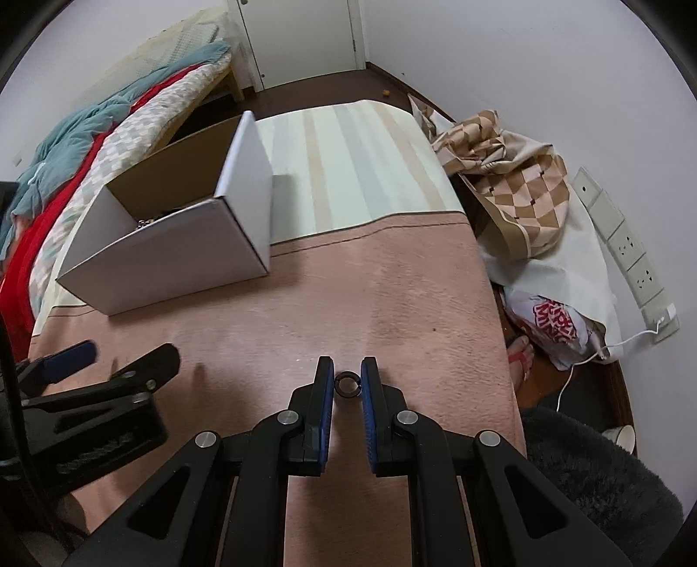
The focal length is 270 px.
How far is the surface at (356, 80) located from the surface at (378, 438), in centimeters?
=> 214.6 cm
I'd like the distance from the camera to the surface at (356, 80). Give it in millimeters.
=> 1492 mm
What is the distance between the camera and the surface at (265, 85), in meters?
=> 1.627 m
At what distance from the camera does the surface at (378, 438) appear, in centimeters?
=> 7.0 cm
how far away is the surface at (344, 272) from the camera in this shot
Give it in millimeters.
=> 167 mm
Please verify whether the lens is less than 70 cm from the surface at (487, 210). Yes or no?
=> yes
